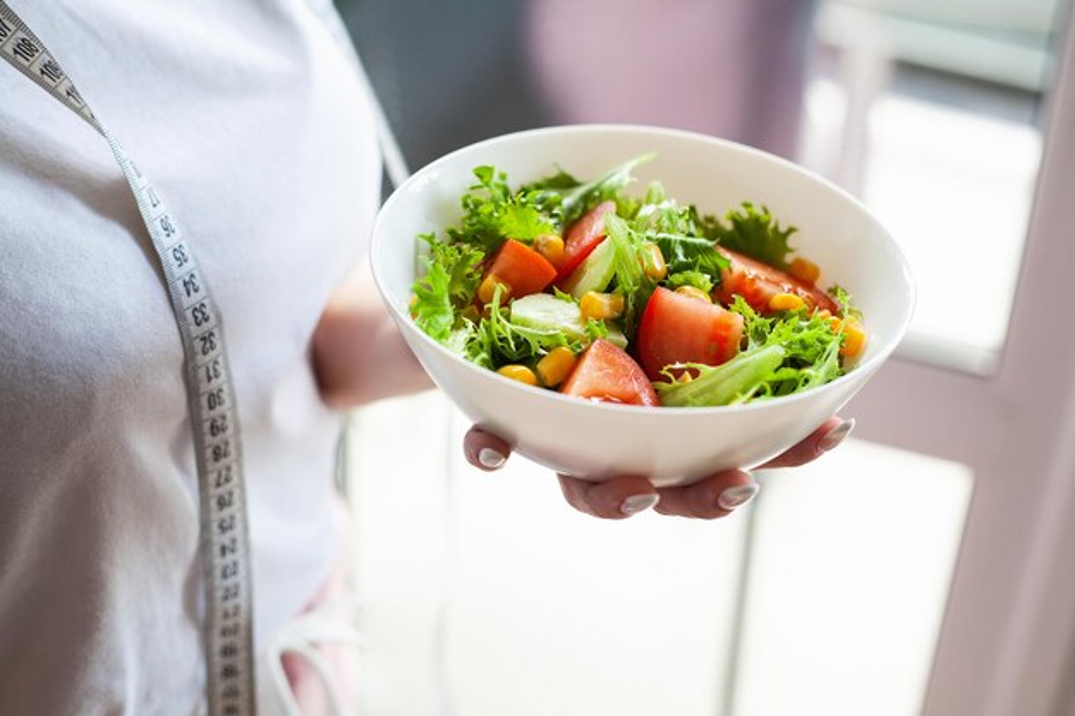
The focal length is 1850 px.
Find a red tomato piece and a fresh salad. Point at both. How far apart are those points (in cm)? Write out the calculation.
Red tomato piece: at (765, 285), depth ≈ 67.1 cm
Fresh salad: at (631, 296), depth ≈ 65.1 cm
Gap in the image plane ≈ 5.0 cm
Depth gap = 67.1 - 65.1 = 2.0 cm
Total distance = sqrt(gap in the image plane^2 + depth gap^2) = sqrt(5.0^2 + 2.0^2) = 5.4 cm
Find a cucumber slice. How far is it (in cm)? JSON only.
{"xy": [557, 318], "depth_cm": 64.4}
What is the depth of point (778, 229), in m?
0.710
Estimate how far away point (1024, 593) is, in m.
0.845
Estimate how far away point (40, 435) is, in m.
0.649
